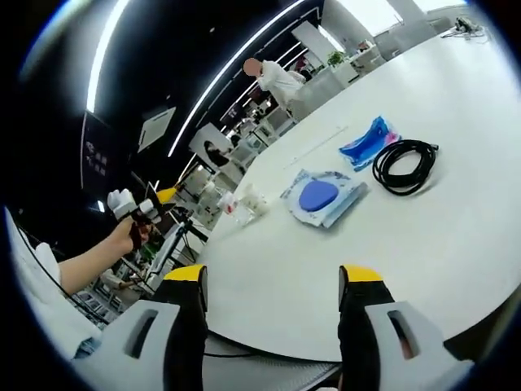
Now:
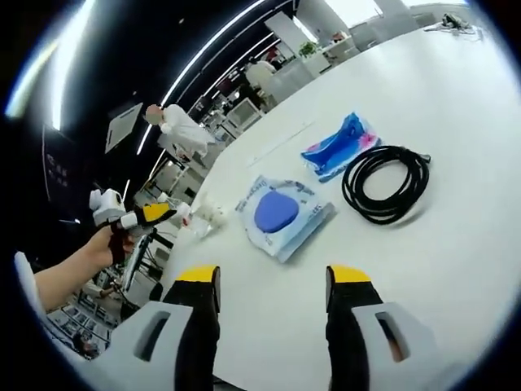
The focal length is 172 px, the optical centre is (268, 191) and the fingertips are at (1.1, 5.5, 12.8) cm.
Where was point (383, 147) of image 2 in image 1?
[403, 140]
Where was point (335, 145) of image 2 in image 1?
[366, 142]
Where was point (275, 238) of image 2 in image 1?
[319, 213]
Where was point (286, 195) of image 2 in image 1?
[326, 182]
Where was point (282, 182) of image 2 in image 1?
[322, 173]
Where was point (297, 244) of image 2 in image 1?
[337, 215]
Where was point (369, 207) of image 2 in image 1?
[393, 184]
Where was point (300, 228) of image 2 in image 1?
[340, 203]
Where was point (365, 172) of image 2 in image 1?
[390, 160]
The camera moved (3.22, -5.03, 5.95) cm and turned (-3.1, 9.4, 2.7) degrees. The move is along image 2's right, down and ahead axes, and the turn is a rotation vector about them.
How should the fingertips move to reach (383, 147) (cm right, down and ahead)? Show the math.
Match in image 1: (403, 140)
Lens distortion: too large to triangulate
Depth by eye ≈ 19.4 cm
Right of the camera ≈ 15.8 cm
Down from the camera ≈ -6.1 cm
From the fingertips = (right, down, depth) − fingertips = (15.8, -6.1, 19.4) − (1.1, 5.5, 12.8) = (14.7, -11.6, 6.6) cm
Between the fingers? no
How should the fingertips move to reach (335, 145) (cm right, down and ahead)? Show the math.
Match in image 1: (366, 142)
Lens distortion: too large to triangulate
Depth by eye ≈ 27.8 cm
Right of the camera ≈ 11.7 cm
Down from the camera ≈ -8.0 cm
From the fingertips = (right, down, depth) − fingertips = (11.7, -8.0, 27.8) − (1.1, 5.5, 12.8) = (10.6, -13.5, 15.0) cm
Between the fingers? no
